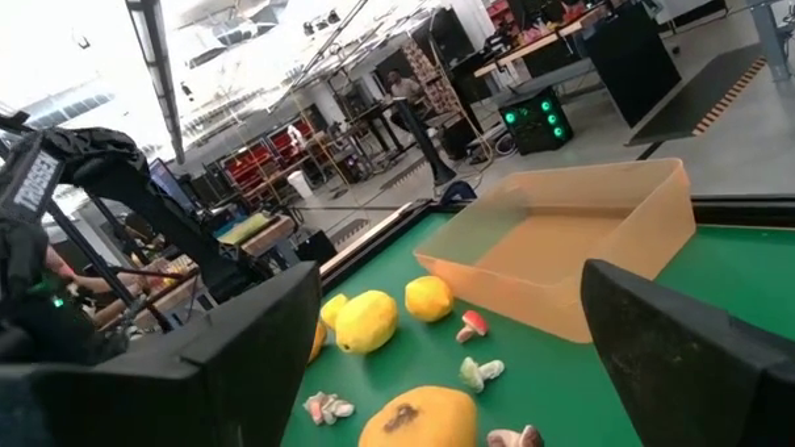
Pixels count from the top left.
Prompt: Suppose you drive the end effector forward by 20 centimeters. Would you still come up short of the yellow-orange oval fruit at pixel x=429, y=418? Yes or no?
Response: no

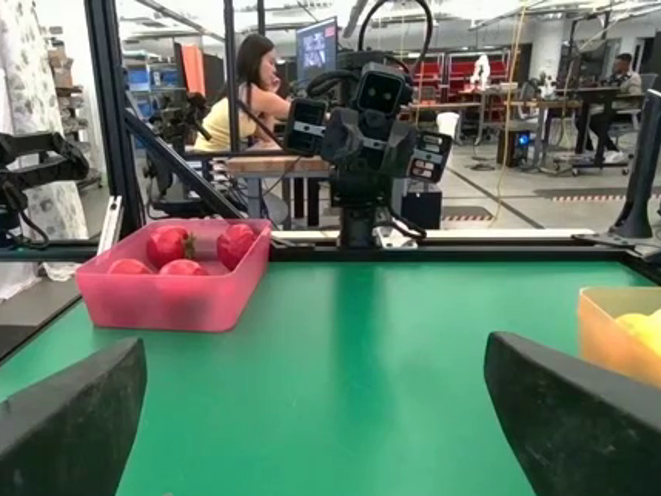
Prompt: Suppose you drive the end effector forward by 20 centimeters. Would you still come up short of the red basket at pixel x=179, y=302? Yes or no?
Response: yes

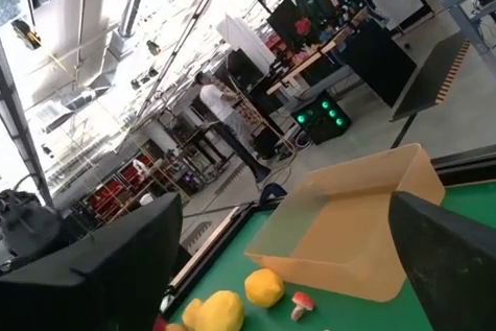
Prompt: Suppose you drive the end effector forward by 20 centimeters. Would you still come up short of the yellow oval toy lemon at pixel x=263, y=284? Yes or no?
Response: yes

